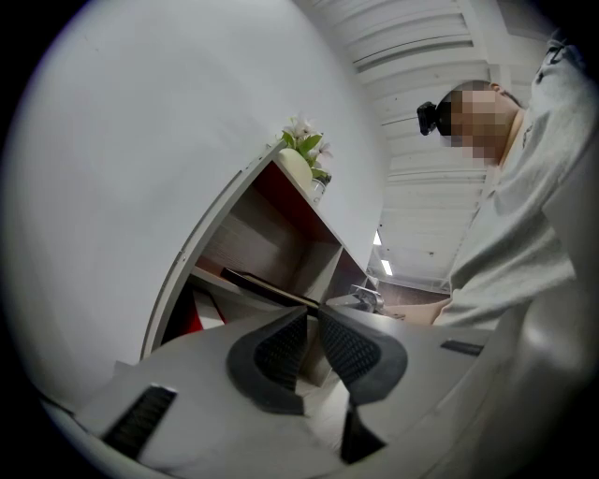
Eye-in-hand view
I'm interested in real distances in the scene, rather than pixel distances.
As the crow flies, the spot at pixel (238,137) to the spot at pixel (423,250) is 3896mm.
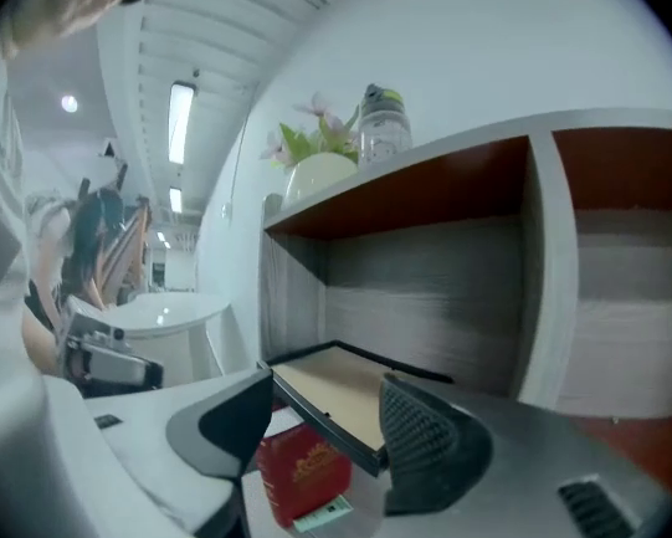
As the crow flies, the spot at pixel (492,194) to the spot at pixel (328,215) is 162mm.
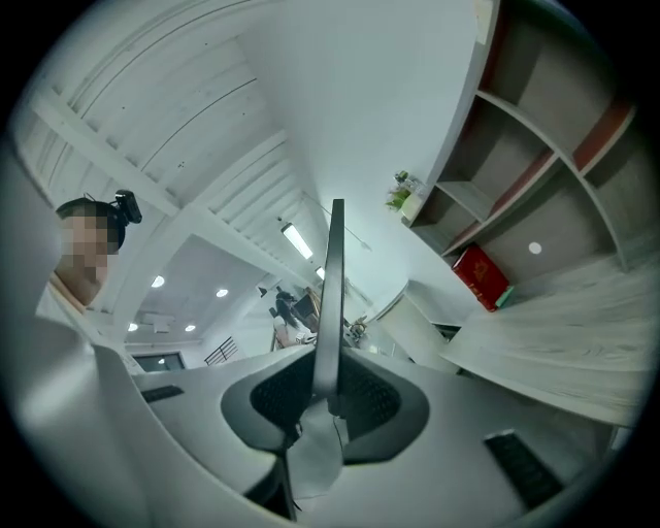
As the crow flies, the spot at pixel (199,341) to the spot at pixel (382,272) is 6177mm.
